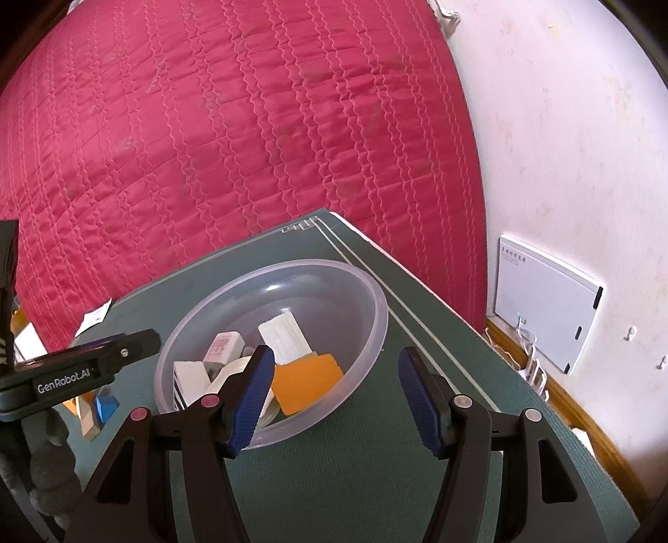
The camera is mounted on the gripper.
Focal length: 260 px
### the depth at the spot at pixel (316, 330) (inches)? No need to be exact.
about 10in

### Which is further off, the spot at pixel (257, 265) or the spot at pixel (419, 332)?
the spot at pixel (257, 265)

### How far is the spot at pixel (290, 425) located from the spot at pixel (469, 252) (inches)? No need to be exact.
about 32in

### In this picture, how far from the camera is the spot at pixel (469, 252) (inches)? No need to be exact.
about 30in

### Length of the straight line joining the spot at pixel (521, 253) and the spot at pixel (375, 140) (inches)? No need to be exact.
about 21in

